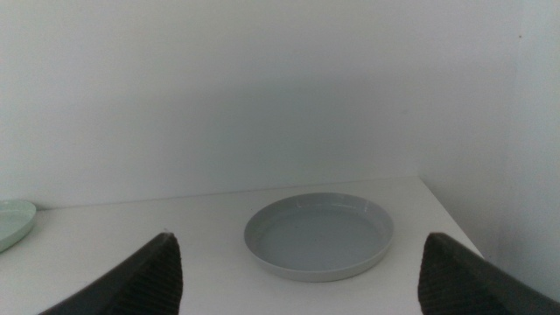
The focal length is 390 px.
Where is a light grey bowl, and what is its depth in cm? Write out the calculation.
Pixel: (319, 234)
Edges: (244, 237), (392, 237)
Apparent size = 392 - 244 = 148 px
Physical size ≈ 18.0 cm
Distance = focal length × physical size / apparent size = 390 × 18.0 / 148 = 47.4 cm
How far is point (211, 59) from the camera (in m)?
0.584
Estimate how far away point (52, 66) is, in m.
0.590
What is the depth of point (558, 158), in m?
0.508
